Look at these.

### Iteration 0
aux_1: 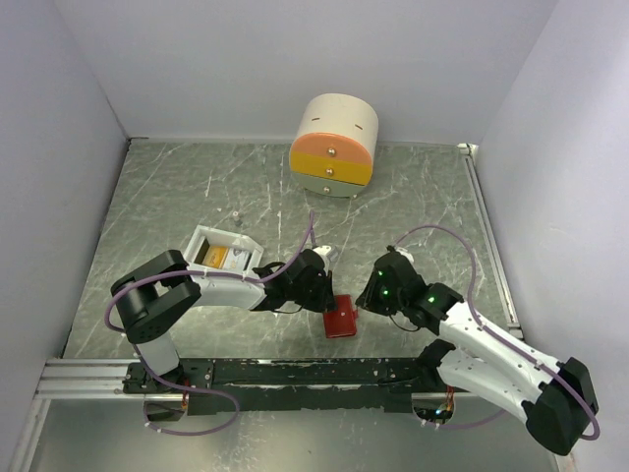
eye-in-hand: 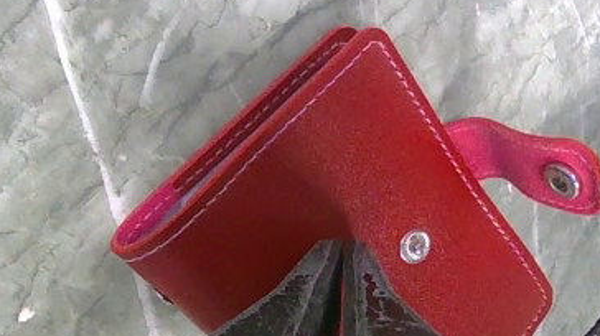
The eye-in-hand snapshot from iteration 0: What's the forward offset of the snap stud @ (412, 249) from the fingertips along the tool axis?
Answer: 9 millimetres

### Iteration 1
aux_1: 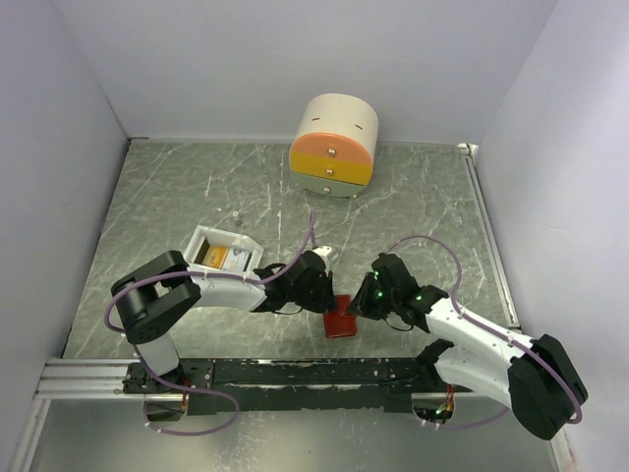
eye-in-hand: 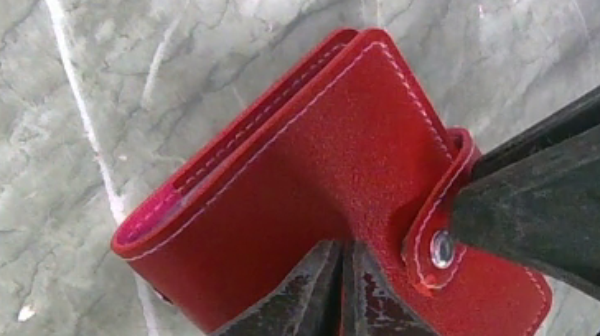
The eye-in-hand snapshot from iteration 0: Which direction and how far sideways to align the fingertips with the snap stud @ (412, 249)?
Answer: Right: 10 millimetres
